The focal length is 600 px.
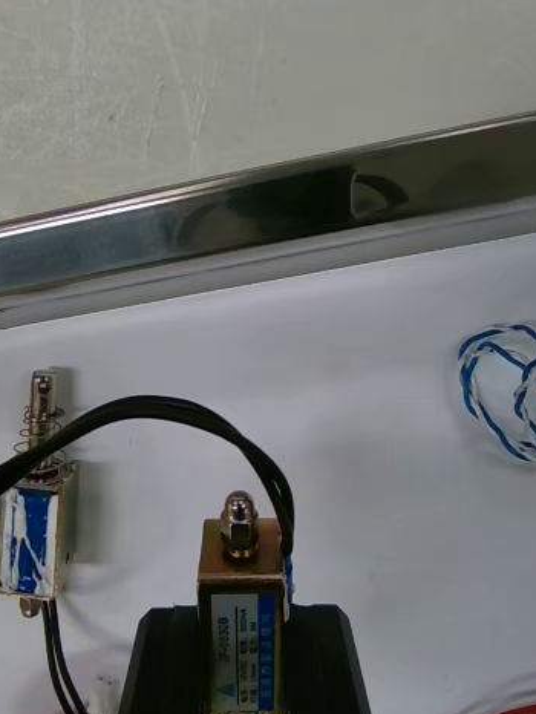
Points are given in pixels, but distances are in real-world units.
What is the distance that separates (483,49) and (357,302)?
0.180ft

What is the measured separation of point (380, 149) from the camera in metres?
0.093

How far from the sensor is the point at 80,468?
144 mm

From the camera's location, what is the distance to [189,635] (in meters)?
0.094

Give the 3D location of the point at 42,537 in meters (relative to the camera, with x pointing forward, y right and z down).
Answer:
(0.134, -0.051, 0.041)

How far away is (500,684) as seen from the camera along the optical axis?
0.161 metres

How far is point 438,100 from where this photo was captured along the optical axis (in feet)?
0.390

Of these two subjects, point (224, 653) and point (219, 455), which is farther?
point (219, 455)

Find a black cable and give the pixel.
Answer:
(187, 409)

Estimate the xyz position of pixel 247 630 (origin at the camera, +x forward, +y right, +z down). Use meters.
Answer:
(0.096, -0.003, 0.043)

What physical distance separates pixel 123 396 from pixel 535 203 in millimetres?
93

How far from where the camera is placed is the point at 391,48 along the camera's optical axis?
0.116 meters

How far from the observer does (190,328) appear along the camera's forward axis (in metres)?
0.133

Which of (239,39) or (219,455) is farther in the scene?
(219,455)

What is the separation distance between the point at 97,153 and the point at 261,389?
0.062m

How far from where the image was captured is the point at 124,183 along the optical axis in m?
0.125

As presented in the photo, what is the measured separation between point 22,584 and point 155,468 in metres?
0.040

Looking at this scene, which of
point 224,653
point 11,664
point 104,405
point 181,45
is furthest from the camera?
point 11,664
